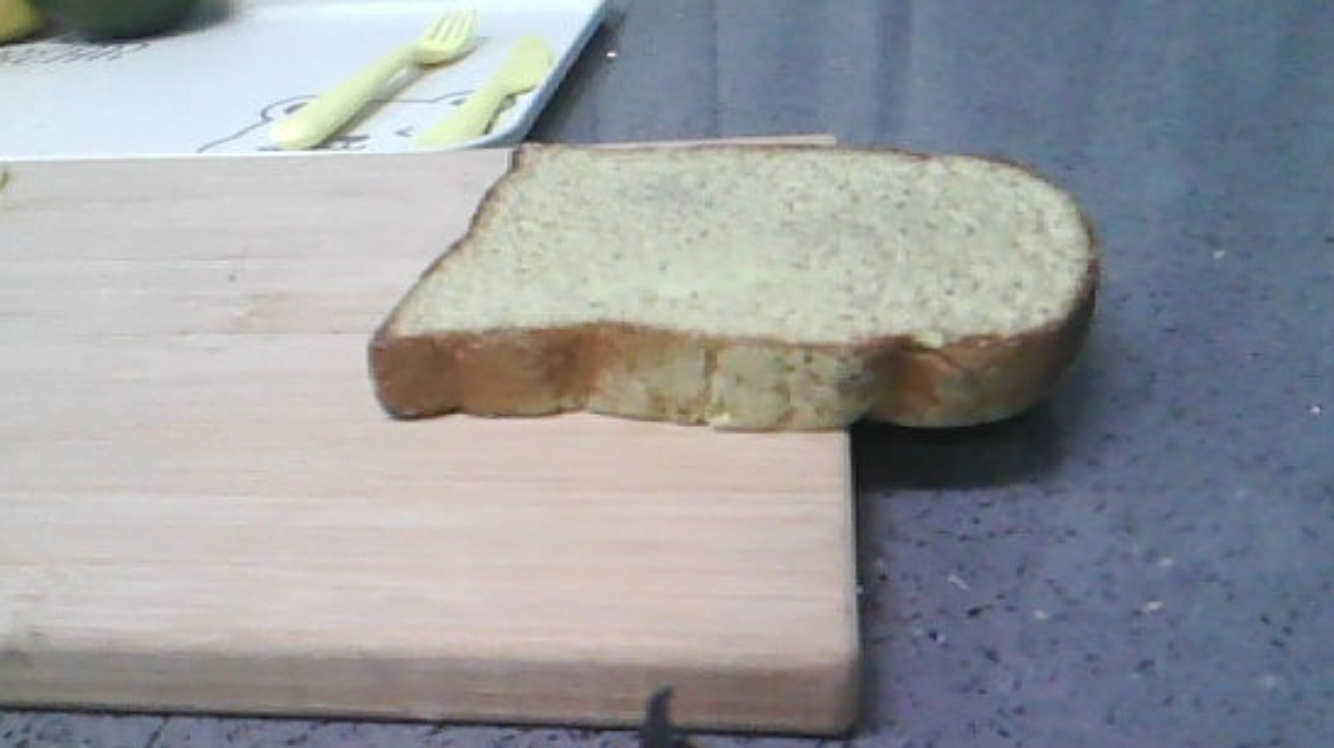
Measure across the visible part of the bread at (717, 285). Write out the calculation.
True size ≈ 14.3 cm
Edges: (413, 285), (1096, 285)
Size in pixels = 1096 - 413 = 683 px
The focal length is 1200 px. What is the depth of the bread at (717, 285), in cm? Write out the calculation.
Distance = focal length * true size / size in pixels = 1200 * 14.3 / 683 = 25.1 cm
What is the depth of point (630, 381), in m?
0.240
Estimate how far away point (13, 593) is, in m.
0.212
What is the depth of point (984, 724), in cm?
18.9
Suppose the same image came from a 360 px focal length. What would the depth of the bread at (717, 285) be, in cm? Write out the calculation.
Distance = focal length * true size / size in pixels = 360 * 14.3 / 683 = 7.5 cm
